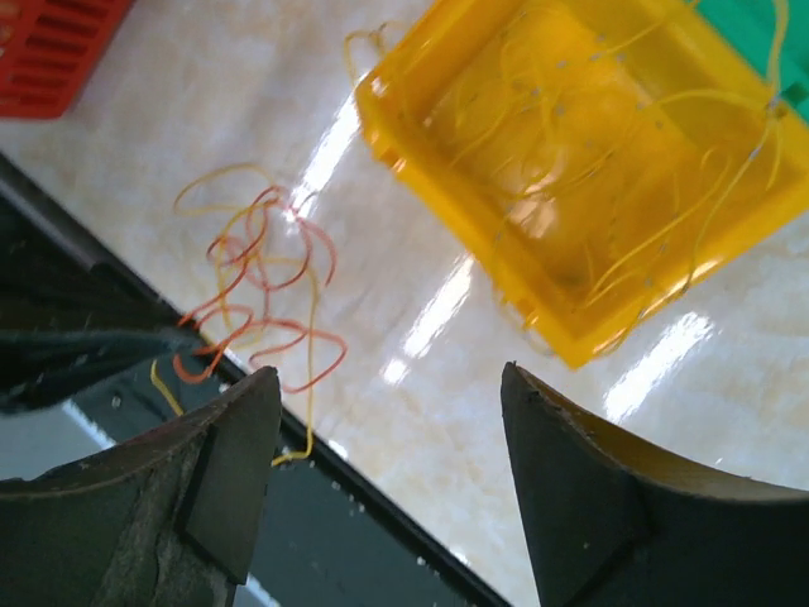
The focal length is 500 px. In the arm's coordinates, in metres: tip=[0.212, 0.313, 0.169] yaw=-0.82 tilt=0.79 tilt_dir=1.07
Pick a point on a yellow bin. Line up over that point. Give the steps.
Yellow bin: at (417, 177)
Going straight down, the gripper lands at: (474, 307)
Gap right in the picture ≈ -0.014 m
Gap up in the picture ≈ 0.068 m
Picture right, in the arm's axes = (cos(yaw), sin(yaw)) = (cos(-0.82), sin(-0.82)) = (0.682, -0.731)
Picture up, in the arm's axes = (-sin(yaw), cos(yaw)) = (0.731, 0.682)
Move = gap right × picture right + gap up × picture up = -0.014 × (0.682, -0.731) + 0.068 × (0.731, 0.682) = (0.040, 0.057) m
Target = tip + move = (0.212, 0.313) + (0.040, 0.057) = (0.252, 0.370) m
Distance to move = √(0.040² + 0.057²) = 0.070 m
Lined up to begin with (within 0.02 m)? 0.070 ≥ 0.02, so no
